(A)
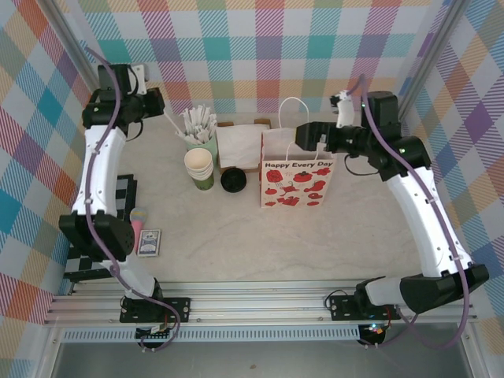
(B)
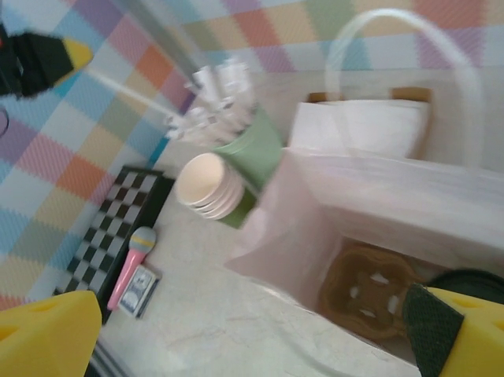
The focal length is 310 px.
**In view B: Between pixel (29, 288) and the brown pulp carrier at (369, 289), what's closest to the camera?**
The brown pulp carrier at (369, 289), I think.

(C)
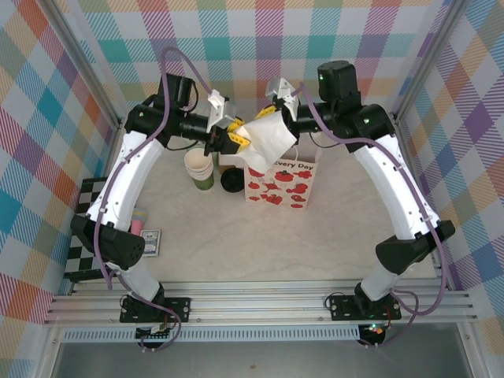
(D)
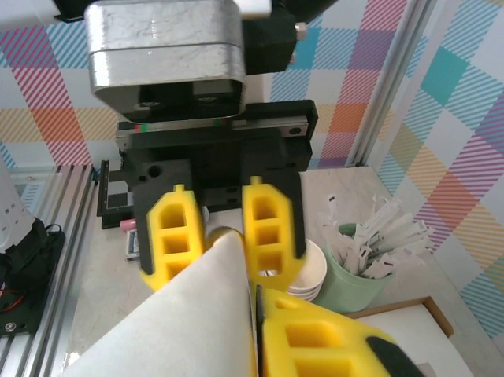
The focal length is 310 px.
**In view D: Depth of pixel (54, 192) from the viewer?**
The depth is 69.5 centimetres.

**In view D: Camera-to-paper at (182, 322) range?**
Around 7.0 centimetres.

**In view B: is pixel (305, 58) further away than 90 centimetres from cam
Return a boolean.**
false

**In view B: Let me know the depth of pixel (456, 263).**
Maybe 32.7 centimetres.

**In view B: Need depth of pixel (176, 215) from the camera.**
Pixel (176, 215) sits about 69.2 centimetres away.

